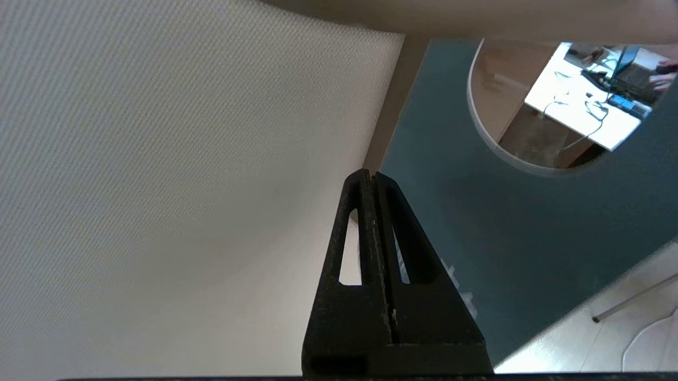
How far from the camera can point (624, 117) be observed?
80.5 cm

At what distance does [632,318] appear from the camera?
1299mm

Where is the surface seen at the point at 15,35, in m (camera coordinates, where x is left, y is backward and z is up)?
(0.084, -0.088, 0.043)

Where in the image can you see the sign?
(529, 222)

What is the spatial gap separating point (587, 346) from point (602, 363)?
0.194 feet

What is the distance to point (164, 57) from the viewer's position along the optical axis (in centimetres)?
10.8

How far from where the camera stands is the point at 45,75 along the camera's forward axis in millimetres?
96

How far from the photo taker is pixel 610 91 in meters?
0.88

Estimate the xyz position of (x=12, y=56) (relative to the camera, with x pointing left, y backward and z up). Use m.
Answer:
(0.087, -0.090, 0.039)

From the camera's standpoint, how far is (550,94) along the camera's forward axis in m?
0.83

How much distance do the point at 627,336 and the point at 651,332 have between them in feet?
0.40

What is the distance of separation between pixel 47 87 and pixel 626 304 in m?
1.64

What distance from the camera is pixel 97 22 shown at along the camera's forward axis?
0.307 feet

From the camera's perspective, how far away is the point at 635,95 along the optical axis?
0.89 m
